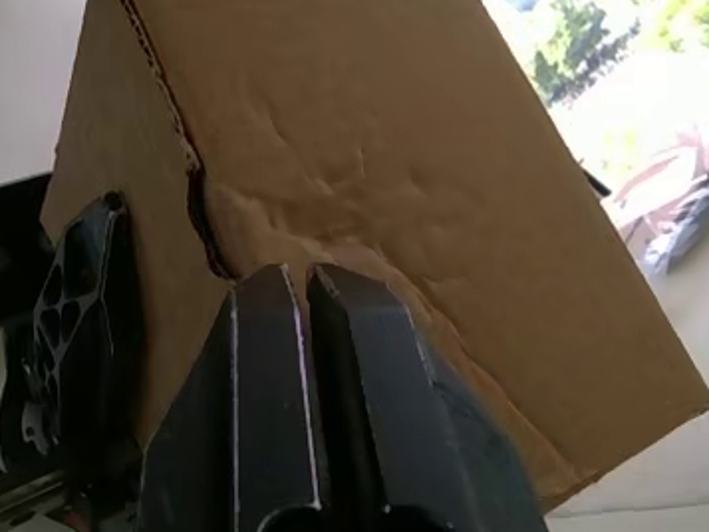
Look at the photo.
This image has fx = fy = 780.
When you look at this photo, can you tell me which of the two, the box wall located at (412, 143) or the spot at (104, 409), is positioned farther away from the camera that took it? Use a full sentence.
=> Between the box wall located at (412, 143) and the spot at (104, 409), the more distant from the lens is the spot at (104, 409).
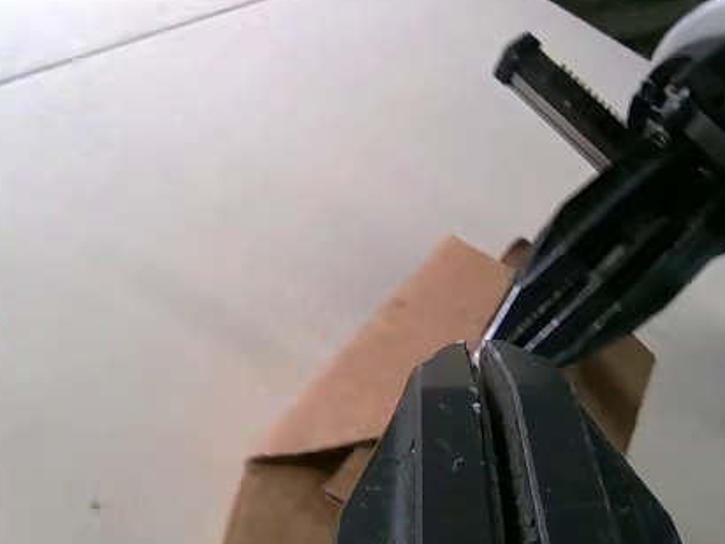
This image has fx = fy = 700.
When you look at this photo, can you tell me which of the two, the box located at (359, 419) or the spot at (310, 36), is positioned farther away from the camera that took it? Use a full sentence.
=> Between the box located at (359, 419) and the spot at (310, 36), the more distant from the lens is the spot at (310, 36).
